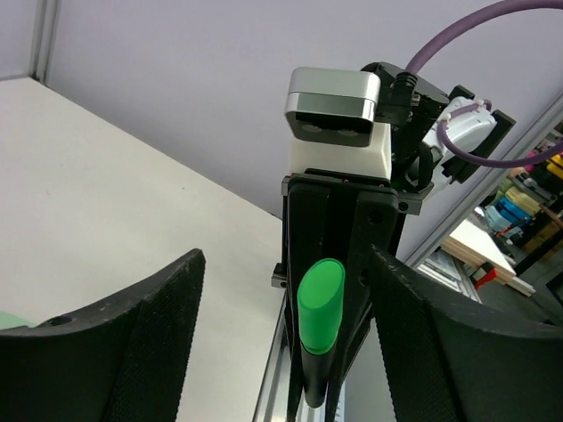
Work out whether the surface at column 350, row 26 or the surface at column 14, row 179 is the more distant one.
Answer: surface at column 350, row 26
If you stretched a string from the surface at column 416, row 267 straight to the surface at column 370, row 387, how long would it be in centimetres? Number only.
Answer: 41.0
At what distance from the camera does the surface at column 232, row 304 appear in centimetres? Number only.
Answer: 56.2
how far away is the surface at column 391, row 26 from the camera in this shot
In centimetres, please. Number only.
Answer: 66.5
